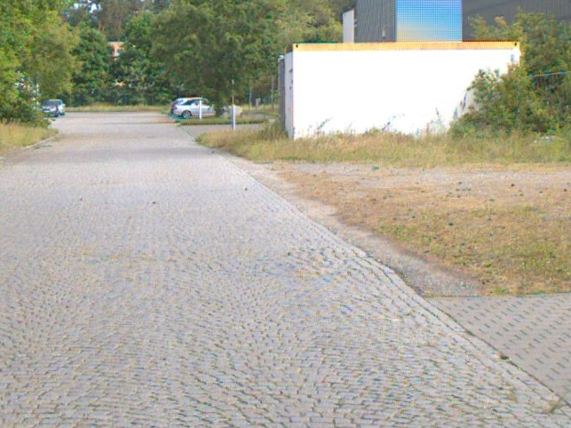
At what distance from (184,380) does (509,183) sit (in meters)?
17.0

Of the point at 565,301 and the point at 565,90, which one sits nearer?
the point at 565,301

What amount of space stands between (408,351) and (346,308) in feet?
6.16

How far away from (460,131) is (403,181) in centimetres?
1218

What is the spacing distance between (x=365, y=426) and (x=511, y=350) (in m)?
2.54

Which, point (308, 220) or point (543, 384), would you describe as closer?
point (543, 384)

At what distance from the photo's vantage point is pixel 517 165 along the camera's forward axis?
29763 mm

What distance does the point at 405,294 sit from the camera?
11.4 metres

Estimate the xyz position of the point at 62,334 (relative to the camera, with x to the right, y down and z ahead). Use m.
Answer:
(-1.46, 0.75, 9.41)

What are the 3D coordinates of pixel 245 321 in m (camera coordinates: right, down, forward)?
(-0.28, 0.70, 10.00)

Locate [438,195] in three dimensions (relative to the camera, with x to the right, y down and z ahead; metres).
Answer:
(2.28, -0.27, 21.78)

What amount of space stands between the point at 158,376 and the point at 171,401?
28.9 inches

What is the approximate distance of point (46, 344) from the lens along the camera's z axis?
897cm

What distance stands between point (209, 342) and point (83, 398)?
1697mm

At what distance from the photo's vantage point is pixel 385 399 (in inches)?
292

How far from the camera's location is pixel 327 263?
43.0 ft

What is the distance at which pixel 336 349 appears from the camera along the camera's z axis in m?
8.89

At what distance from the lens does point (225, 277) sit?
12.3 metres

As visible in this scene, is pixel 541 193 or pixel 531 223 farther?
pixel 541 193

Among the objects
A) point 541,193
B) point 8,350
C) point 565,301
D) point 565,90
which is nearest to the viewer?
point 8,350

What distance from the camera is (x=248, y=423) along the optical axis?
269 inches

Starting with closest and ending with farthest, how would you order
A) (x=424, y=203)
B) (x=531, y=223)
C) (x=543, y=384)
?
(x=543, y=384) → (x=531, y=223) → (x=424, y=203)

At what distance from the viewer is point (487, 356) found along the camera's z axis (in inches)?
346
